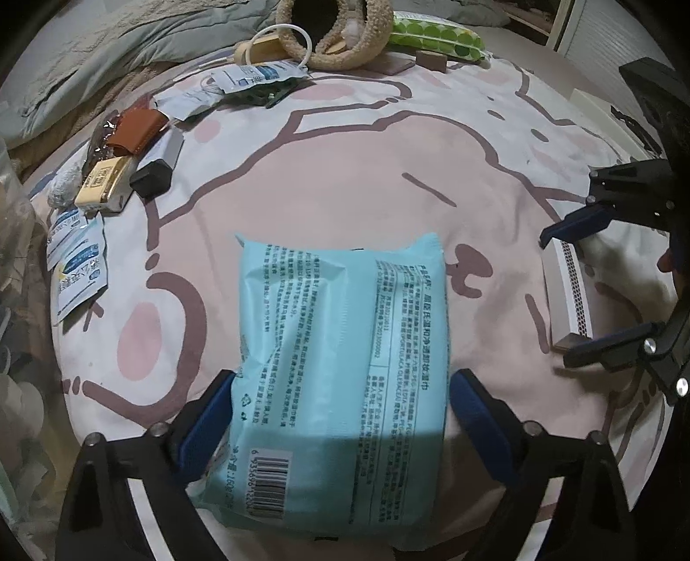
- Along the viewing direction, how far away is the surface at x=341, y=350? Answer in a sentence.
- The surface at x=341, y=350 is at a depth of 0.092 m.
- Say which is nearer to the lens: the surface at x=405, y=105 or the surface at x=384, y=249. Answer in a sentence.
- Depth-wise, of the surface at x=405, y=105 and the surface at x=384, y=249, the nearer is the surface at x=384, y=249.
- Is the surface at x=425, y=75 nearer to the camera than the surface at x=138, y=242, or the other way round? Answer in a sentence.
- The nearer to the camera, of the surface at x=138, y=242 and the surface at x=425, y=75, is the surface at x=138, y=242.
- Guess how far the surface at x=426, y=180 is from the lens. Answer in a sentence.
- Measured from the camera, the surface at x=426, y=180 is 0.168 m away.
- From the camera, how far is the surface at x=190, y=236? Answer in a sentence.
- The surface at x=190, y=236 appears at a camera distance of 0.154 m.
